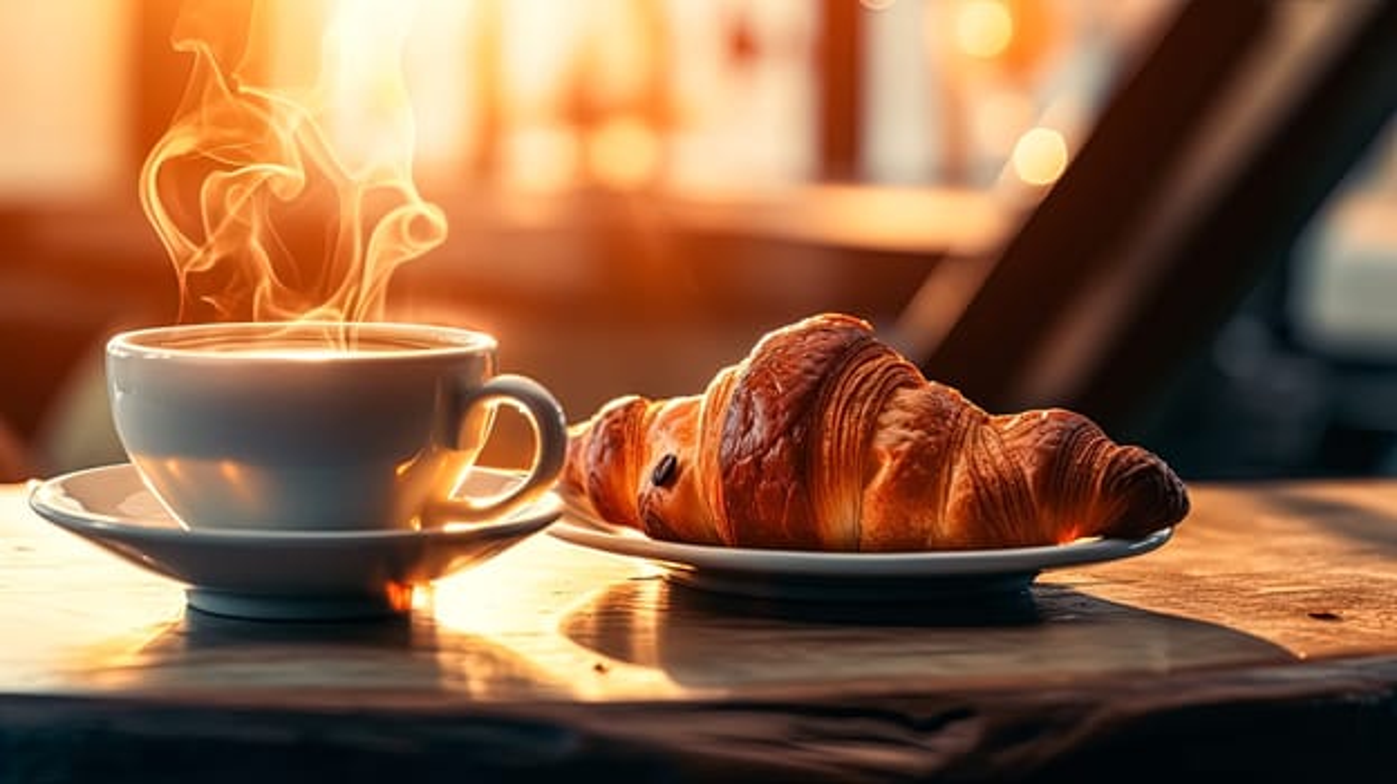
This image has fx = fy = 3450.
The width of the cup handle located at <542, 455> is 28 mm.
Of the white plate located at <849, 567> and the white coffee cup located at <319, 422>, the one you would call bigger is the white plate.
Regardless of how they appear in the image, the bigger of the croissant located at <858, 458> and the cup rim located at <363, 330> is the croissant.
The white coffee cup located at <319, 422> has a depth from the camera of 831 mm.
